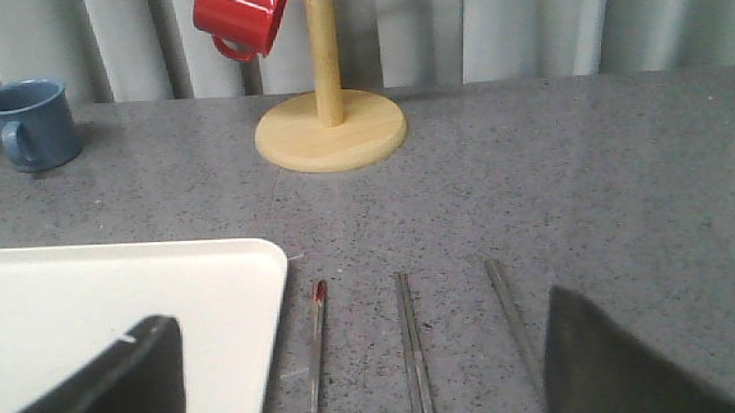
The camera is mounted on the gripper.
- What's the horizontal direction, as seen in this image, that the tray @ [37, 310] should be moved to line up with the gripper?
(a) left
(b) right
- b
- In comparison with the tray @ [37, 310], is the red mug positioned left or right in the photo?
(a) right
(b) left
- a
- Getting the handle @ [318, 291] to the tray @ [37, 310] means moving it which way on screen, right or left?
(a) right
(b) left
- b
- To get the handle to the red mug, which way does it have to go in the frame: down or up?
(a) up
(b) down
- a
- To bring the red mug over to the tray @ [37, 310], does the robot need to move it down or up in the image?
(a) down
(b) up
- a
- Would the fingertips stop short of being level with the tray @ [37, 310] if the gripper moved 100 mm the way it points?
(a) No
(b) Yes
- b
